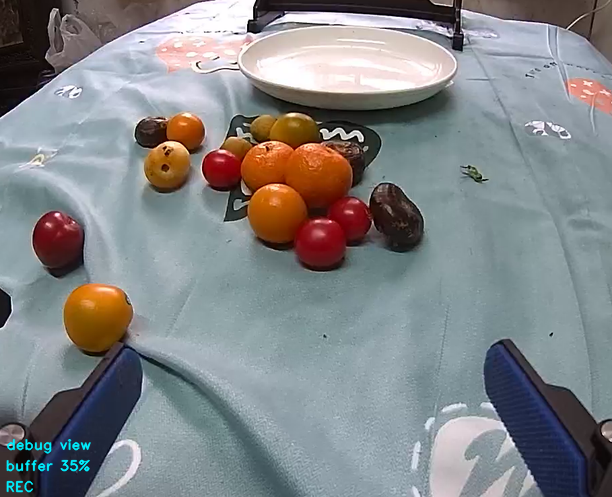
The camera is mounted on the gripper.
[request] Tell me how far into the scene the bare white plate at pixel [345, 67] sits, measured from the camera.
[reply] 48.3 cm
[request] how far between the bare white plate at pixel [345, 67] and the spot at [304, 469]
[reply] 46.3 cm
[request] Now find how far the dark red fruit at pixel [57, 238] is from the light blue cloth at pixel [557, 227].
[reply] 35.3 cm
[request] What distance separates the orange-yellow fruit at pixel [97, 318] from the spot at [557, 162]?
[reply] 37.7 cm
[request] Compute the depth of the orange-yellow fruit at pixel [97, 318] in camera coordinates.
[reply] 19.8 cm
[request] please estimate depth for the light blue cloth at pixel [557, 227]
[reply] 26.4 cm
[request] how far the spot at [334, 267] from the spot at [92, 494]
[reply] 18.7 cm
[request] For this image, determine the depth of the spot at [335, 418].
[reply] 17.4 cm
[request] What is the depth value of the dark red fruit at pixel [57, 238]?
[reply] 24.4 cm
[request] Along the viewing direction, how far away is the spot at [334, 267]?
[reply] 25.5 cm
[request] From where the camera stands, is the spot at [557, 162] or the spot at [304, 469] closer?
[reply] the spot at [304, 469]
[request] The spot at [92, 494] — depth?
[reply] 14.1 cm
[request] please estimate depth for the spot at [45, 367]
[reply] 19.0 cm
